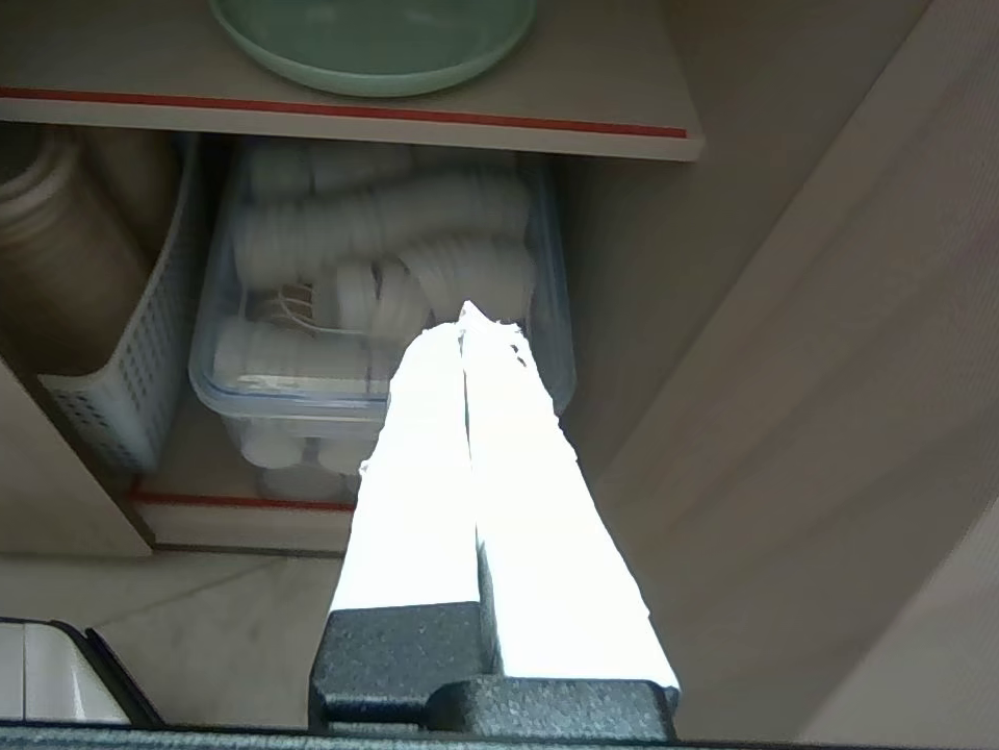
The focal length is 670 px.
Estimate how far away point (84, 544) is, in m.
0.639
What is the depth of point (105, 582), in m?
0.712
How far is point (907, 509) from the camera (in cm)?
22.4
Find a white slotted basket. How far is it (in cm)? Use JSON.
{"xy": [129, 345], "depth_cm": 57.0}
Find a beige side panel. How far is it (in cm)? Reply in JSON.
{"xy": [831, 417], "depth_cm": 25.8}
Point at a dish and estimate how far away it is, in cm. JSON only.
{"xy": [375, 42], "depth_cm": 40.4}
